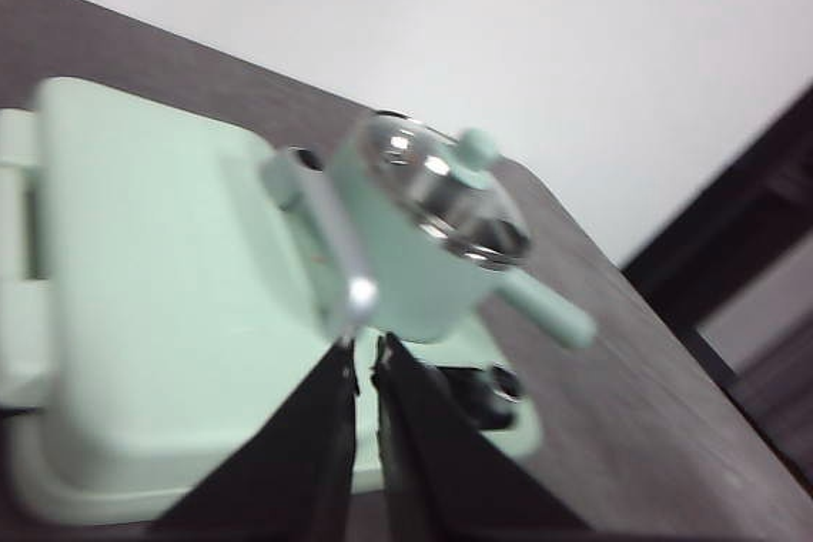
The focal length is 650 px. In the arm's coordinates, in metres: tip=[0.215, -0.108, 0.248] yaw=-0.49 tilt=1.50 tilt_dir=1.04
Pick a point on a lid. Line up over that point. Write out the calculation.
Lid: at (434, 174)
Where the gripper would land: below the image
Gap right in the image ≈ 0.090 m
Gap up in the image ≈ 0.321 m
Image right, in the arm's axes = (cos(yaw), sin(yaw)) = (cos(-0.49), sin(-0.49)) = (0.882, -0.471)
Image up, in the arm's axes = (-sin(yaw), cos(yaw)) = (0.471, 0.882)
Move = gap right × image right + gap up × image up = 0.090 × (0.882, -0.471) + 0.321 × (0.471, 0.882) = (0.231, 0.241) m
Target = tip + move = (0.215, -0.108) + (0.231, 0.241) = (0.446, 0.133) m
Distance to move = √(0.231² + 0.241²) = 0.334 m
Lined up before moving (within 0.02 m)? 0.334 ≥ 0.02, so no
